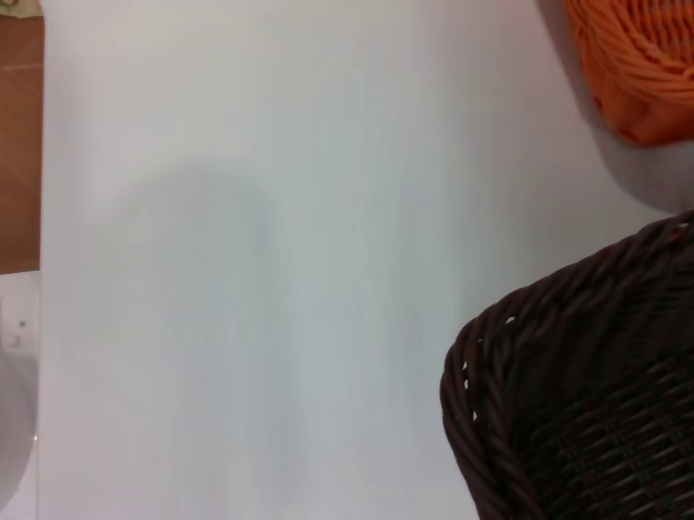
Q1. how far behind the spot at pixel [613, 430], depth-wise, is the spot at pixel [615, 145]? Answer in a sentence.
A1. How much farther the spot at pixel [615, 145] is than the spot at pixel [613, 430] from the camera: 64 millimetres.

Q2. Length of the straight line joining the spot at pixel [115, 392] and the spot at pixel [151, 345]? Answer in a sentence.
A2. The estimated distance from the spot at pixel [151, 345] to the spot at pixel [115, 392] is 25 millimetres.

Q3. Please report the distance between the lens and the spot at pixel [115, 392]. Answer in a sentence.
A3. By my estimate, the spot at pixel [115, 392] is 287 millimetres from the camera.

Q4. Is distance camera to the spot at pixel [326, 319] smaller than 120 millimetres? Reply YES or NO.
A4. NO

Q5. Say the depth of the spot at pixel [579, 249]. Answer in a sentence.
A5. The camera sees the spot at pixel [579, 249] at a depth of 312 millimetres.

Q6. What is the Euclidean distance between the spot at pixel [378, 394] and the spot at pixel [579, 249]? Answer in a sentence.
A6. The distance from the spot at pixel [378, 394] to the spot at pixel [579, 249] is 118 millimetres.

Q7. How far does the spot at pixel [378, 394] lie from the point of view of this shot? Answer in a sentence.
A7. The distance from the camera to the spot at pixel [378, 394] is 287 millimetres.

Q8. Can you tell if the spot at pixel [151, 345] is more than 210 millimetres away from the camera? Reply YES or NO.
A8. YES

